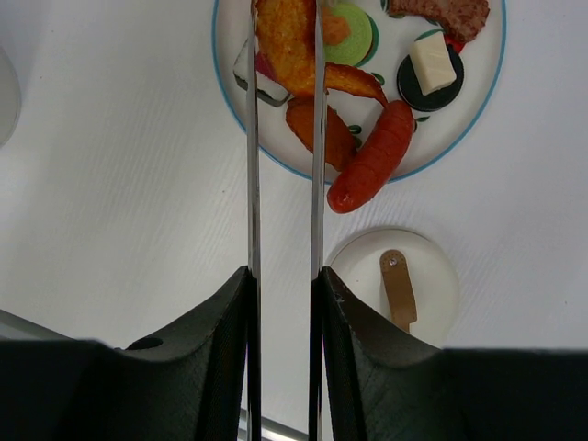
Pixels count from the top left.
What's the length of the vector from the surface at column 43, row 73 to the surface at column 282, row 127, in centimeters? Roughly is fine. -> approx 19 cm
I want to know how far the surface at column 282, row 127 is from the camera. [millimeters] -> Somewhere near 269 mm.
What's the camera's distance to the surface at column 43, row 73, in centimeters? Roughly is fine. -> Depth: 27 cm.
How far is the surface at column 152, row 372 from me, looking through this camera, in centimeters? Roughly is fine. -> I'd say 5 cm.
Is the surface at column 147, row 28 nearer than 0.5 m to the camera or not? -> Yep.
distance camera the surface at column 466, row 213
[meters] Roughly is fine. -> The camera is 0.29 m from the surface at column 466, row 213.
